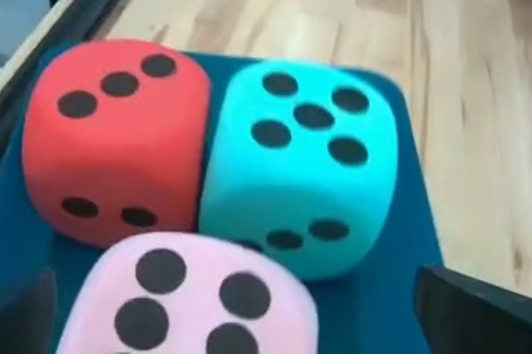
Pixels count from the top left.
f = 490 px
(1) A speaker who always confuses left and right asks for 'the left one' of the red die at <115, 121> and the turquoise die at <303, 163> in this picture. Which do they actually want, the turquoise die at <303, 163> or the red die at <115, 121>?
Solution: The turquoise die.
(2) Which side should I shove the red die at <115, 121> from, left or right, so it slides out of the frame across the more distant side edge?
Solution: Left.
